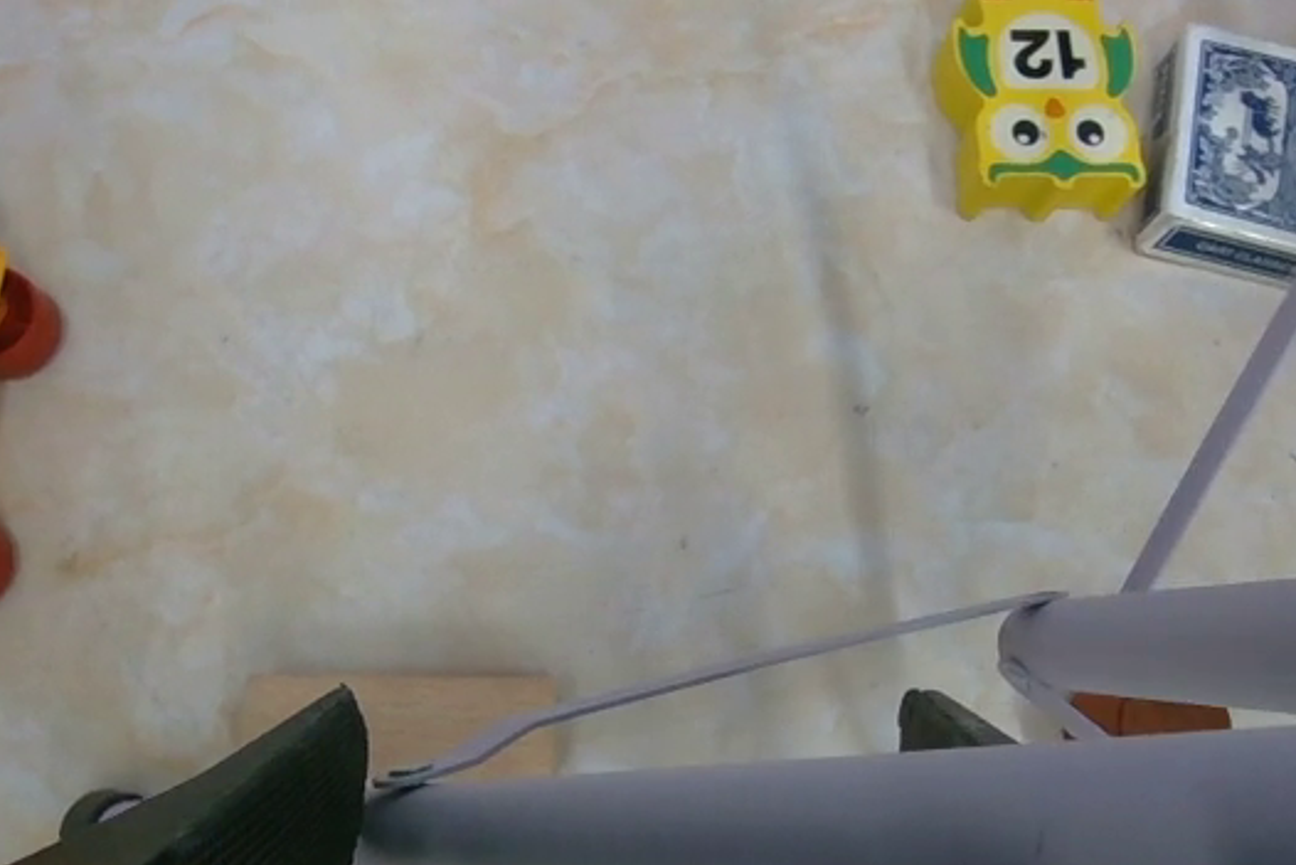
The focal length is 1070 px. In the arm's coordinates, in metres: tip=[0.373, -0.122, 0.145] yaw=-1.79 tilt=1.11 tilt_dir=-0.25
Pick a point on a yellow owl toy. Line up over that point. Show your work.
Yellow owl toy: at (1033, 65)
Going straight down, the gripper lands at: (602, 776)
Gap right in the image ~ 0.120 m
Gap up in the image ~ 0.199 m
Image right, in the arm's axes = (cos(yaw), sin(yaw)) = (cos(-1.79), sin(-1.79)) = (-0.217, -0.976)
Image up, in the arm's axes = (-sin(yaw), cos(yaw)) = (0.976, -0.217)
Move = gap right * image right + gap up * image up = 0.120 * (-0.217, -0.976) + 0.199 * (0.976, -0.217) = (0.168, -0.160) m
New position = tip + move = (0.373, -0.122) + (0.168, -0.160) = (0.541, -0.282) m
Length of the move = sqrt(0.168**2 + (-0.160)**2) = 0.232 m
Lined up before the move (within 0.02 m)? 0.232 >= 0.02, so no
